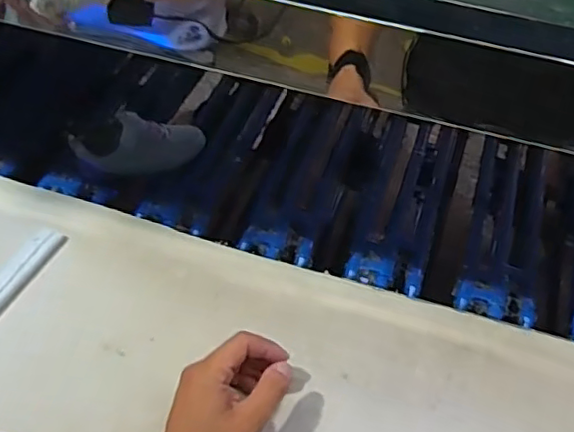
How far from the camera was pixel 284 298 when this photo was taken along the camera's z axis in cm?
63.4

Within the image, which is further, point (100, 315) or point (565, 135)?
point (565, 135)

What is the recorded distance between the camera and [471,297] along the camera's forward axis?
0.693m

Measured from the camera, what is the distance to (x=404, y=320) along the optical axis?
0.614m

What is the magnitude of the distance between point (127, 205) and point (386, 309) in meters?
0.392

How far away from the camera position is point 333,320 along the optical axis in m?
0.618

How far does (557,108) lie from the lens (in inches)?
32.97

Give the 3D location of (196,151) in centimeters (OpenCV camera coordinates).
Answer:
(-11.7, -9.1, 82.8)

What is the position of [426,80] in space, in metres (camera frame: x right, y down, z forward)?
(0.226, -0.216, 0.899)

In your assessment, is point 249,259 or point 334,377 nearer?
point 334,377

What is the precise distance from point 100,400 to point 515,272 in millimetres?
475

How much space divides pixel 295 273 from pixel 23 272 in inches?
10.98

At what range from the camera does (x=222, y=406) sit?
1.644 ft

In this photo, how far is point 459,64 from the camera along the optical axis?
2.887 feet

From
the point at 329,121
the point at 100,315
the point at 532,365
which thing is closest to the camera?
the point at 532,365

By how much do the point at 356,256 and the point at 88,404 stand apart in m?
0.326

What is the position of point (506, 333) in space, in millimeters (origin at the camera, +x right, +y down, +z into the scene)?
(231, 121, 597)

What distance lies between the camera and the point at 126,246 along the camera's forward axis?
26.26 inches

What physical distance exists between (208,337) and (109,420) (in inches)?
4.27

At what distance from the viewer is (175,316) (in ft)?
2.050

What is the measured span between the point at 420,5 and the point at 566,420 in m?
0.399

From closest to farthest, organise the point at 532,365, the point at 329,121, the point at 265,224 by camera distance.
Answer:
the point at 532,365 → the point at 265,224 → the point at 329,121
